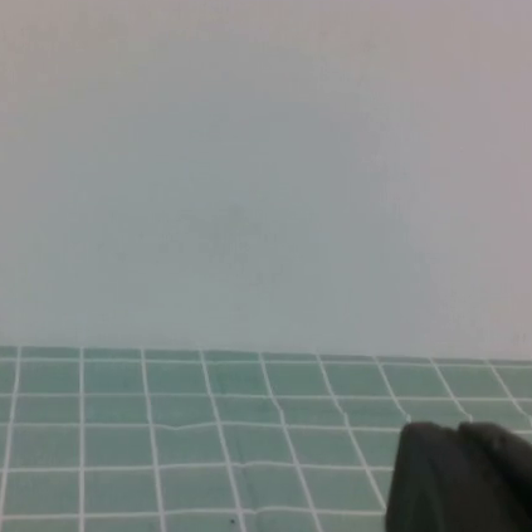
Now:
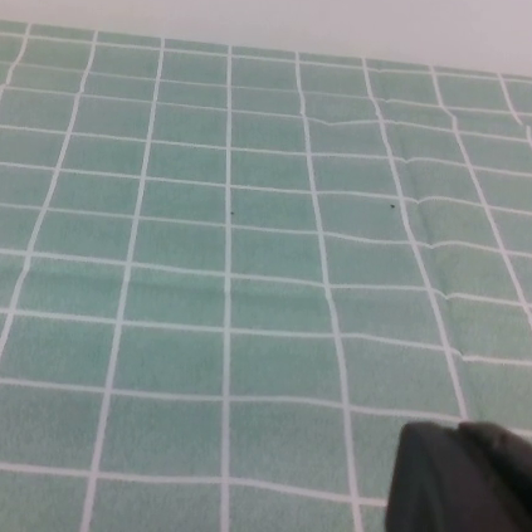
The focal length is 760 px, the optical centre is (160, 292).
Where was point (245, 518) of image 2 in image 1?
out of view
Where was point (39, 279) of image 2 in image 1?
out of view
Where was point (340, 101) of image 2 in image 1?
[182, 402]
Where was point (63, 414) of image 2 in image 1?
out of view
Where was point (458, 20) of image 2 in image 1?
[276, 314]
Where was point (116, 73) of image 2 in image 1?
out of view
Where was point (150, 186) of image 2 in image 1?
[6, 528]
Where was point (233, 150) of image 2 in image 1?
[86, 471]
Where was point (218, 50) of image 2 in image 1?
[71, 355]
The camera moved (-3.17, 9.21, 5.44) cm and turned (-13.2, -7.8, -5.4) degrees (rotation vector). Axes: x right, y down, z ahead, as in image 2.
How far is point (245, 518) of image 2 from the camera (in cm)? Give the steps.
Match in image 1: out of view, so can't triangulate
Depth ≈ 29.5 cm
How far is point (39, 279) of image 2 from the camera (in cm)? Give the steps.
Match in image 1: out of view, so can't triangulate
Depth ≈ 39.1 cm
